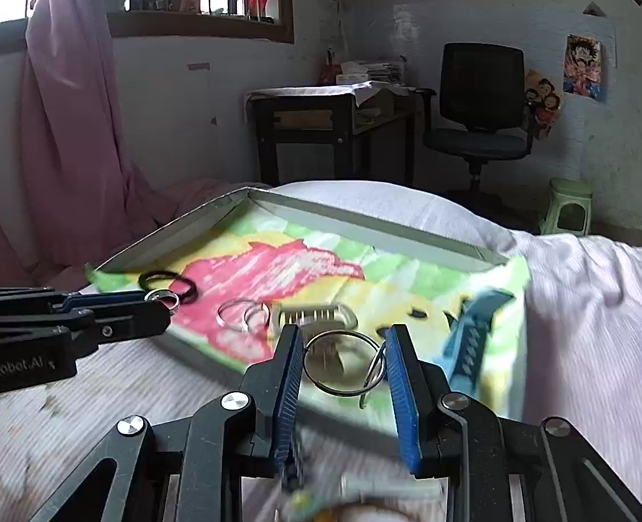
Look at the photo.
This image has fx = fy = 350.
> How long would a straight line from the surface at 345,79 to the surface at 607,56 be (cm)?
159.0 cm
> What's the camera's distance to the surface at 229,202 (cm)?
43.4 cm
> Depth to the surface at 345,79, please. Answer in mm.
1503 mm
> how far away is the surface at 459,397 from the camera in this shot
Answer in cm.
7.7 cm
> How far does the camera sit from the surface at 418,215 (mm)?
511 mm
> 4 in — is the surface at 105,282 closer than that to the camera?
Nope
